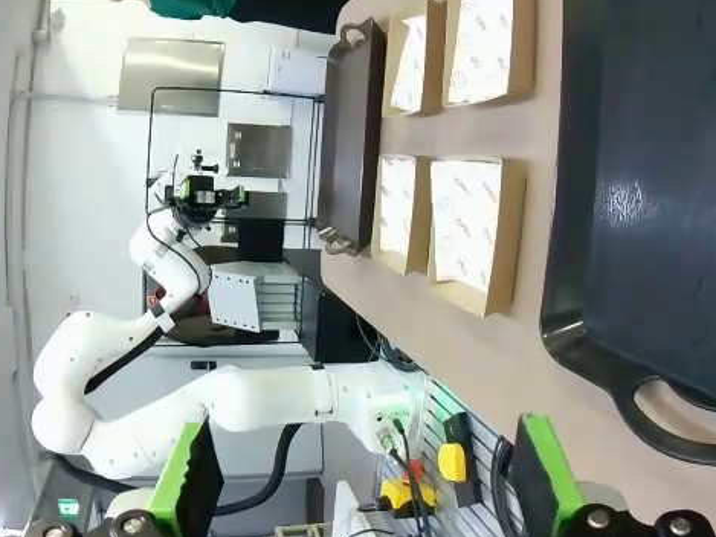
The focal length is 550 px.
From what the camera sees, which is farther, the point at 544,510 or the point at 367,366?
the point at 367,366

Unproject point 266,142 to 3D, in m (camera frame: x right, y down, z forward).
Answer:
(-0.731, -1.010, 4.318)

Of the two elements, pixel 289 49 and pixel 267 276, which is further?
pixel 289 49

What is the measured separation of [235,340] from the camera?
4196mm

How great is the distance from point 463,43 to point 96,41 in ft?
14.029

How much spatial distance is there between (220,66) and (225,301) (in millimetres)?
2681

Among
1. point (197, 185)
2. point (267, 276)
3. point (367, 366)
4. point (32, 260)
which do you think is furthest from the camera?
point (32, 260)

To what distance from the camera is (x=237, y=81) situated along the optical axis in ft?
13.718

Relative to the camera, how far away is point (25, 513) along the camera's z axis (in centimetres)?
365.8

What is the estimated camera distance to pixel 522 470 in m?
0.128

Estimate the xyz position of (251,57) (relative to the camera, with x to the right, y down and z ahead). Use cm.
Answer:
(-85.4, -170.1, 417.6)

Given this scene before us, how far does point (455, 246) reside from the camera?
568 millimetres

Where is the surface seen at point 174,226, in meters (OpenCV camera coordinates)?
(-0.345, -0.080, 1.003)

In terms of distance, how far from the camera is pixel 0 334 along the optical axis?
11.331 ft

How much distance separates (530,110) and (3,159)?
4056 mm

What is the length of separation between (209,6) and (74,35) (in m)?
2.089

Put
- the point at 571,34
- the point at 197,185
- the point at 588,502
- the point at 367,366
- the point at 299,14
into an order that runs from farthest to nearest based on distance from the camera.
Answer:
1. the point at 299,14
2. the point at 367,366
3. the point at 197,185
4. the point at 571,34
5. the point at 588,502

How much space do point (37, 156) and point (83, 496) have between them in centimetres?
281.5

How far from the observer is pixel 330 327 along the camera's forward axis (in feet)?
5.994

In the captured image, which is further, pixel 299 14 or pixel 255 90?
pixel 255 90

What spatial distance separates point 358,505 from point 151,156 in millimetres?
3632

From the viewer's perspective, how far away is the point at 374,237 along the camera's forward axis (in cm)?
84.2

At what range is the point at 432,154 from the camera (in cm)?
66.6
